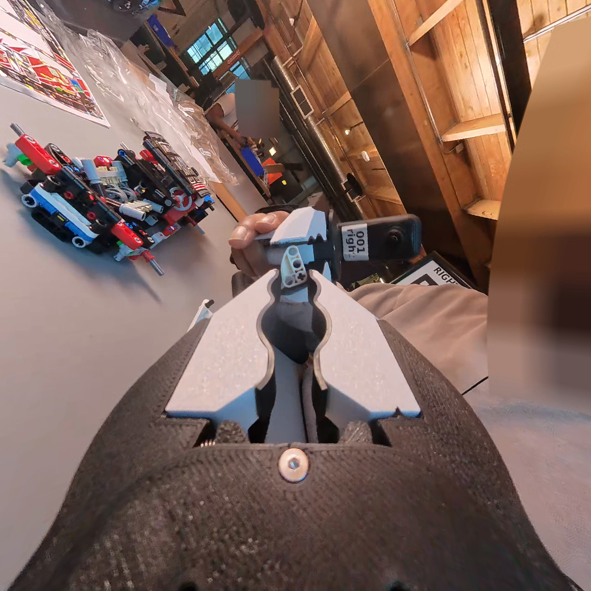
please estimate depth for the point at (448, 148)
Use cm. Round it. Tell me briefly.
The point at (448, 148) sits 364 cm from the camera.
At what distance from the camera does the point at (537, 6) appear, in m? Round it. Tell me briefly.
The estimated depth of the point at (537, 6) from the camera is 2.07 m.
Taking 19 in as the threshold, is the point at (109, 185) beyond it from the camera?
no
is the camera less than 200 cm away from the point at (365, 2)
no
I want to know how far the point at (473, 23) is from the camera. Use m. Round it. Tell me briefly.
The distance between the lens and the point at (473, 23) is 2.58 m.
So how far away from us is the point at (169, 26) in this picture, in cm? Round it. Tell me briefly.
In camera coordinates, the point at (169, 26) has a depth of 424 cm.
